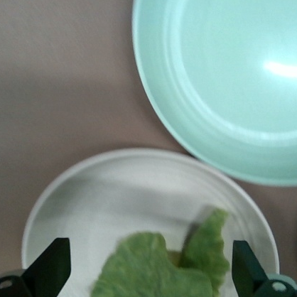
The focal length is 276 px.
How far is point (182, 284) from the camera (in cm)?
22.0
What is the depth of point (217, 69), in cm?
18.9
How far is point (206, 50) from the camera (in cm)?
18.7
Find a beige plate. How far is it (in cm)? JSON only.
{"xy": [104, 190], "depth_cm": 21.3}
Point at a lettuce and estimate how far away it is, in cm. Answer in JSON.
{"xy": [153, 278], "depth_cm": 22.4}
